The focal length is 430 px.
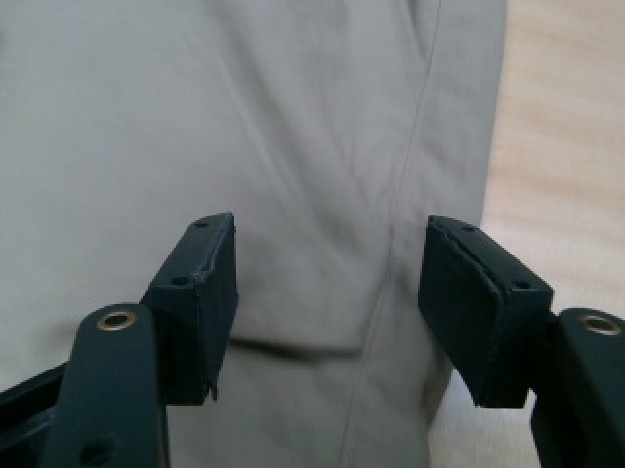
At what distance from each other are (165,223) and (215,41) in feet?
0.253

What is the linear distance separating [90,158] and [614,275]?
154 mm

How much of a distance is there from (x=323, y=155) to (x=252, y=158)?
0.021 m

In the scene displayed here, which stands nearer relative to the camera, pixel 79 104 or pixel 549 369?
pixel 549 369

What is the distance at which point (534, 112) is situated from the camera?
0.148 meters

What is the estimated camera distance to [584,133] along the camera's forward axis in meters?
0.144

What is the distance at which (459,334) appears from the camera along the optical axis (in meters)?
0.085

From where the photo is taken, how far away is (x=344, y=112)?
13.5 cm

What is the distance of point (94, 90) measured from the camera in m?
0.140

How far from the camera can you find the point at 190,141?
131 mm

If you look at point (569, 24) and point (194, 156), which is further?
point (569, 24)

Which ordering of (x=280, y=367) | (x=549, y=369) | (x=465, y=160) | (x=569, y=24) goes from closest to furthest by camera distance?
(x=549, y=369), (x=280, y=367), (x=465, y=160), (x=569, y=24)

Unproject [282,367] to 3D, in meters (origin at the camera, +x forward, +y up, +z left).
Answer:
(0.097, -0.031, 0.007)

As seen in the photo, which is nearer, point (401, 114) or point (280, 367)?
point (280, 367)

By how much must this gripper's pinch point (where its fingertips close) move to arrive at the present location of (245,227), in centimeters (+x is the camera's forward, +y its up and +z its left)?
(0.6, 0.8, 2.3)

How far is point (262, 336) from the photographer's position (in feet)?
0.326

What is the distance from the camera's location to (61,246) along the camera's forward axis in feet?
0.357

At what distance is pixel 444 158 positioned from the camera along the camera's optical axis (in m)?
0.122

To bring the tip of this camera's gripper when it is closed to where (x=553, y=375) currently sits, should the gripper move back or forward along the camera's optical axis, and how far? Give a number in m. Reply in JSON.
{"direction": "back", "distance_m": 0.044}

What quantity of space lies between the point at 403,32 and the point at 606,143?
0.260ft

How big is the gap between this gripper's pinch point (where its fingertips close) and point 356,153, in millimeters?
35

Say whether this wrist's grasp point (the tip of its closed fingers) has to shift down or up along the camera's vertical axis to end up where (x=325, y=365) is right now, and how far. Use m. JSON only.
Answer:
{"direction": "down", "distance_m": 0.024}

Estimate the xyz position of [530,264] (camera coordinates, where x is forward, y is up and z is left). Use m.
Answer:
(0.120, -0.008, -0.060)

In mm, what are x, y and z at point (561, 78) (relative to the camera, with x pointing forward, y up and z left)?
(157, 56, -90)

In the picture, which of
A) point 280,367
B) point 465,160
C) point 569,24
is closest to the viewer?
point 280,367

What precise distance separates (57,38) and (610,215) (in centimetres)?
19.9
